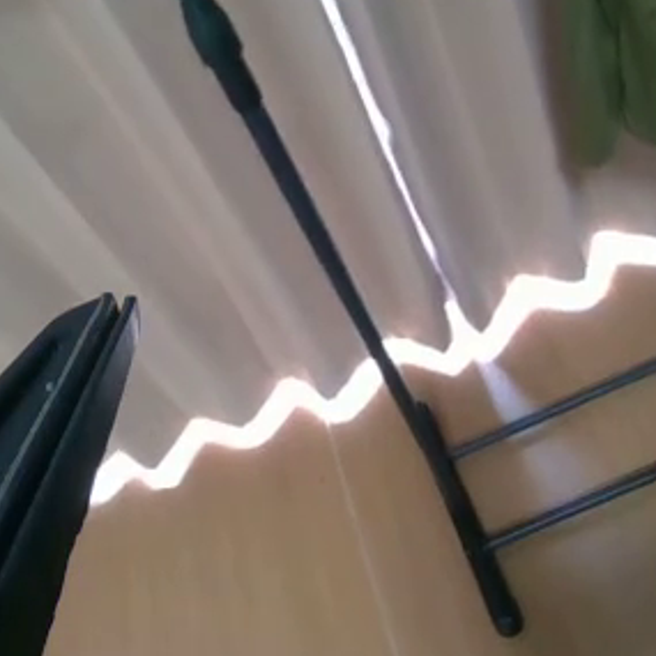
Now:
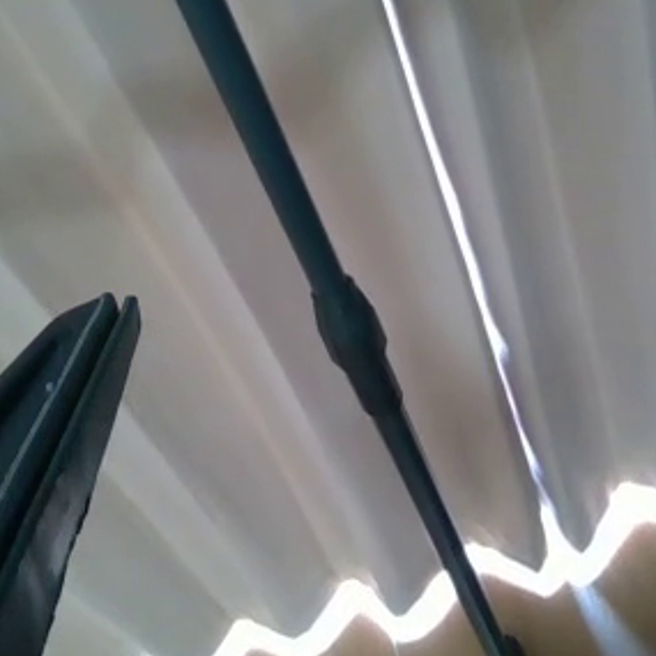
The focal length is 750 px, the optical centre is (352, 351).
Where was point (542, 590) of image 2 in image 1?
[451, 371]
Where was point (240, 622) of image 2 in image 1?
[195, 420]
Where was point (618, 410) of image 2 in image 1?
[493, 192]
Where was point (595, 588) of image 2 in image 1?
[494, 361]
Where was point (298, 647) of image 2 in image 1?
[245, 436]
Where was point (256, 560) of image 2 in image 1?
[200, 351]
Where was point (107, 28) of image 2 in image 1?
out of view
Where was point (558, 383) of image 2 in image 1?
[437, 166]
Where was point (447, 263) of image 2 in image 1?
[328, 52]
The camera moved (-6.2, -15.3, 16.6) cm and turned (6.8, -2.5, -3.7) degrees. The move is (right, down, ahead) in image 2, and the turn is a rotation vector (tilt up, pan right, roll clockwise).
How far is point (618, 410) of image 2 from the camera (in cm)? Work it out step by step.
Match in image 1: (493, 192)
Lens distortion: small
With the camera's turn undone = (493, 192) rotated by (-6.8, 2.5, 3.7) degrees = (532, 292)
Shift in y = 292 - 410 = -118 px
Pixels from centre = 292 - 351 = -59 px
Depth = (focal length × move down - pixels from centre × move ahead) / shift = (750 × (-15.3) - (-59) × 16.6) / (-118) = (-11475 - (-979.4)) / (-118) = -10495.6 / (-118) = 88.9 cm
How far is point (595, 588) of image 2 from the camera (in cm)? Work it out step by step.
Match in image 1: (494, 361)
Lens distortion: small
With the camera's turn undone = (494, 361) rotated by (-6.8, 2.5, 3.7) degrees = (526, 461)
Shift in y = 461 - 588 = -127 px
Pixels from centre = 461 - 351 = 110 px
Depth = (focal length × move down - pixels from centre × move ahead) / shift = (750 × (-15.3) - 110 × 16.6) / (-127) = (-11475 - 1826) / (-127) = -13301 / (-127) = 104.7 cm
